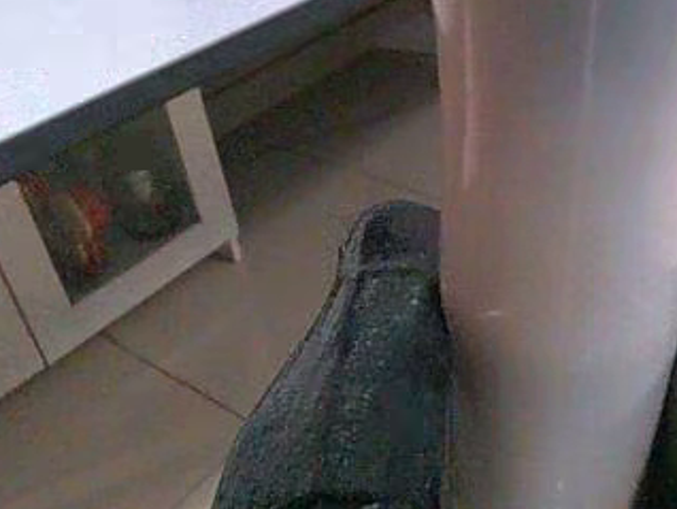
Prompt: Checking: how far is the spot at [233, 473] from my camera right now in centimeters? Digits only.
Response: 6.6

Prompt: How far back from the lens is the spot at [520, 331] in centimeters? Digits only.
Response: 6.7

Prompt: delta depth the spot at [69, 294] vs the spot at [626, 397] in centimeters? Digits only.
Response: 118.1

